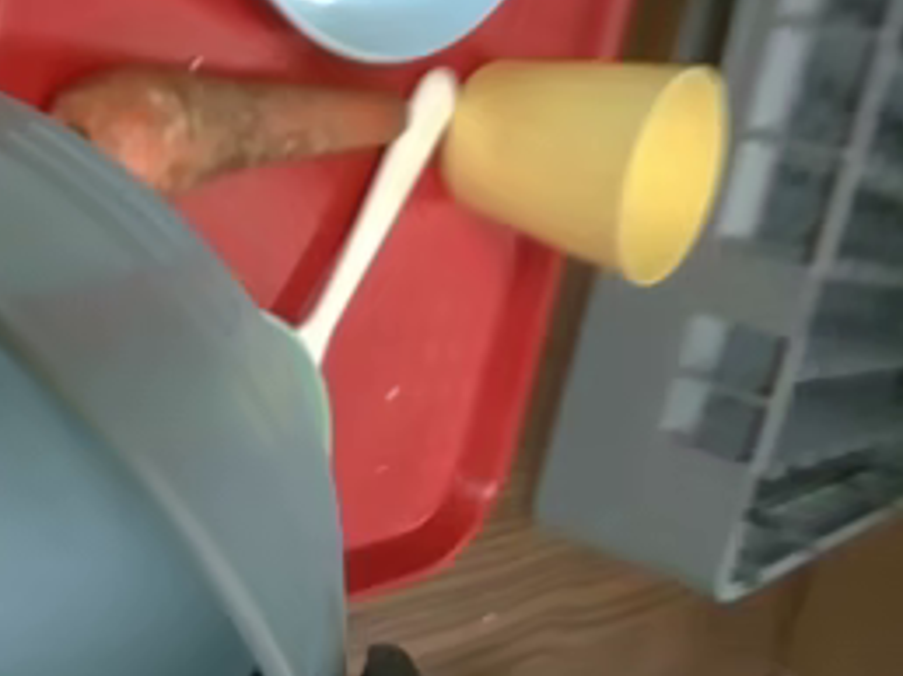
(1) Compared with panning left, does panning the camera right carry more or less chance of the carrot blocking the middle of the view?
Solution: less
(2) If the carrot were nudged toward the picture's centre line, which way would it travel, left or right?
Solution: right
